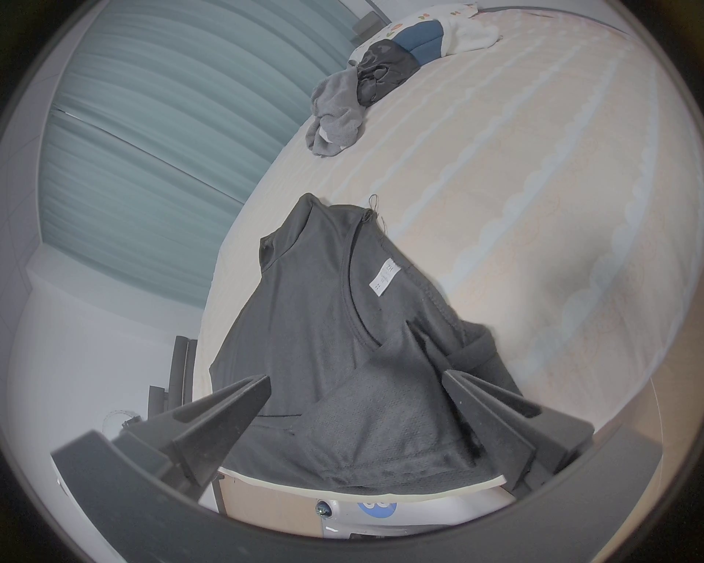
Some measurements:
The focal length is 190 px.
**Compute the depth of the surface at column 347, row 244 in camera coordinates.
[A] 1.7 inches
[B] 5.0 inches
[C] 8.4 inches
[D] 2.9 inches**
[C]

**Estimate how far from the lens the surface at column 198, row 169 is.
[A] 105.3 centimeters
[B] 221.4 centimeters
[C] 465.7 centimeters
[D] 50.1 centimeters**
[A]

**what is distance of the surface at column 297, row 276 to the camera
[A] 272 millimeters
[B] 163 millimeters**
[A]

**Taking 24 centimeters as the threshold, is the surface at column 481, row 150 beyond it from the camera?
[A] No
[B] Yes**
[A]

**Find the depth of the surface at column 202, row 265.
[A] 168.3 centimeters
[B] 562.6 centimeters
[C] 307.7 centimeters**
[A]

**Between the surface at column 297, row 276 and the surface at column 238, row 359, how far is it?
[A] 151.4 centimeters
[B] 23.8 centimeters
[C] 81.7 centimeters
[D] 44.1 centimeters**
[B]

